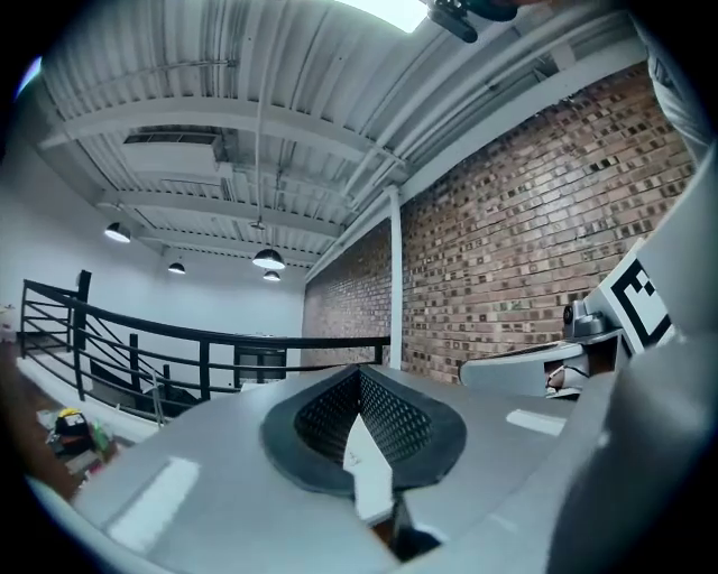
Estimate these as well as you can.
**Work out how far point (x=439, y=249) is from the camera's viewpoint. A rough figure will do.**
127 centimetres

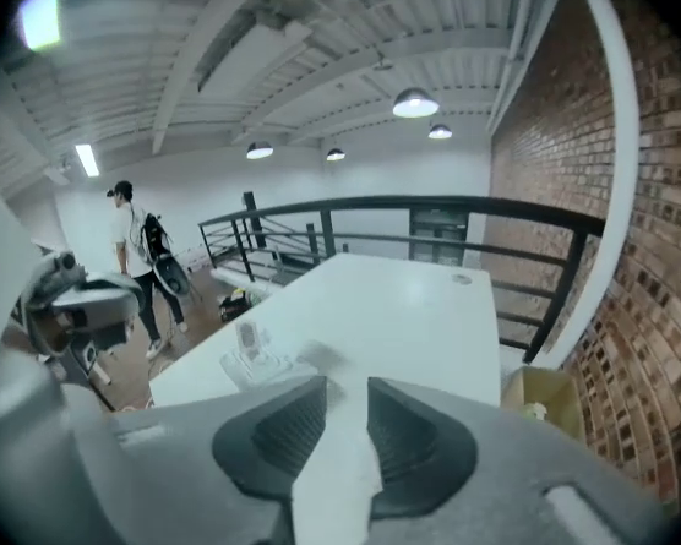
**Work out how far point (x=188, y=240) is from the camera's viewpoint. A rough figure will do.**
355 centimetres

